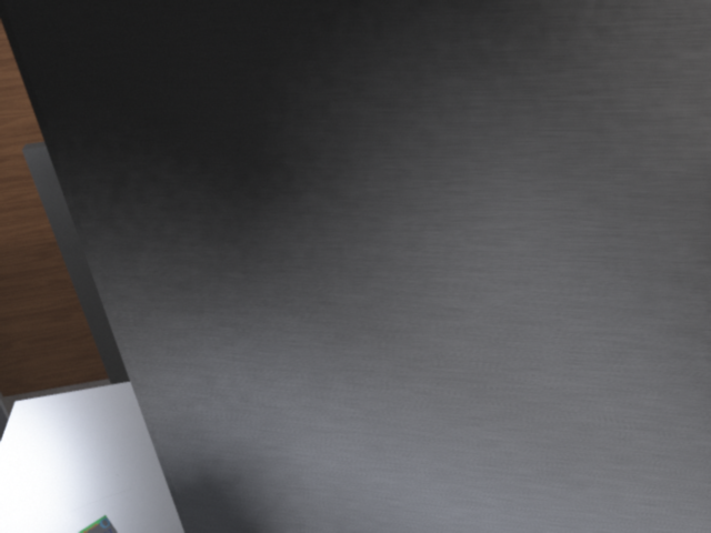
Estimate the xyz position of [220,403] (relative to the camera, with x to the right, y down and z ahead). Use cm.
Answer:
(-7.5, 7.6, 38.7)

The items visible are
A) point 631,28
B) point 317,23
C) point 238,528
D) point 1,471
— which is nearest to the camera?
point 631,28

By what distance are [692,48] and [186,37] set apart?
184mm

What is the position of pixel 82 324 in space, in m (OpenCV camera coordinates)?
(-0.752, 0.161, 1.912)

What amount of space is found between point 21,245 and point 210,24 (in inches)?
66.49

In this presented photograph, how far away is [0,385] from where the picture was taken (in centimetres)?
197.7

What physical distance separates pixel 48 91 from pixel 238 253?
107 mm

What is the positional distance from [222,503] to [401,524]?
115mm

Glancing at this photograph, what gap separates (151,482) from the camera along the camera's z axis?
64.7 centimetres

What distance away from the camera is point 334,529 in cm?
43.0

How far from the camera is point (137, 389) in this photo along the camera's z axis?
401mm

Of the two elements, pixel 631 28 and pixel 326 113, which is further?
pixel 326 113

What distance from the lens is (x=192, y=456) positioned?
0.420 meters

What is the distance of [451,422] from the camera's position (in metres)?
0.356

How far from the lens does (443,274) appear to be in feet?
1.004

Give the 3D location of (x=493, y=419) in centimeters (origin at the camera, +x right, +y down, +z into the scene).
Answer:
(6.9, 7.7, 34.8)

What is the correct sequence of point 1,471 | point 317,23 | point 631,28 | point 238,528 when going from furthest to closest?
point 1,471
point 238,528
point 317,23
point 631,28

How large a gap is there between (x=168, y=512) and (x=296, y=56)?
0.484 meters

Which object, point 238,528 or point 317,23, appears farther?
point 238,528

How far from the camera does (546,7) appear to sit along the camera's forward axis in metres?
0.236

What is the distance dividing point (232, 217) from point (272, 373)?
9.5cm

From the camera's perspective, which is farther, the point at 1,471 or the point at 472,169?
the point at 1,471

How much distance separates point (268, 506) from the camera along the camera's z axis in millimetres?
432
